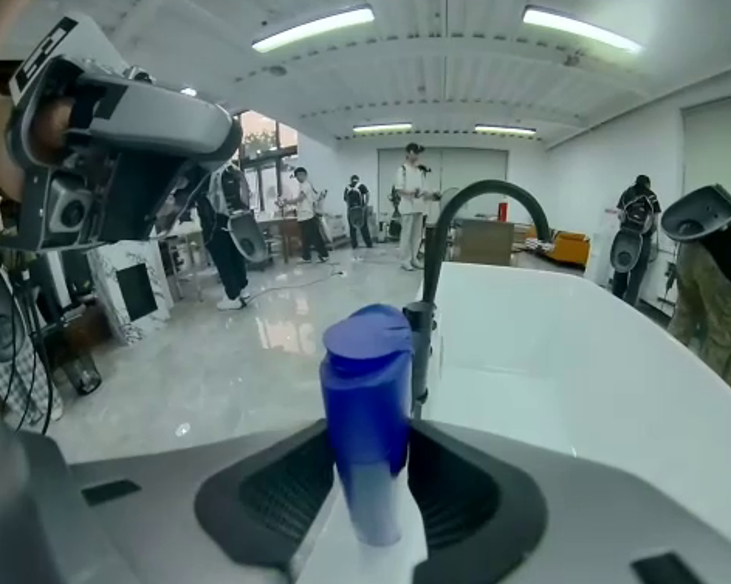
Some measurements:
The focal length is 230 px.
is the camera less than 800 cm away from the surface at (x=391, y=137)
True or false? true
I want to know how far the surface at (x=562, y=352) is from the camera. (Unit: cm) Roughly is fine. It's roughly 81 cm from the lens.
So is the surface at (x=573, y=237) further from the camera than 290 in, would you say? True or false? false
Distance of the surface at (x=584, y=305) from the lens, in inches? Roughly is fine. Roughly 29 in.
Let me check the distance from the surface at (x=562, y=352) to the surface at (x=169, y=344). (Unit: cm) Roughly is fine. ~248 cm
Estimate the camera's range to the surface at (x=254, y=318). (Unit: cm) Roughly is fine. I'd say 195 cm.
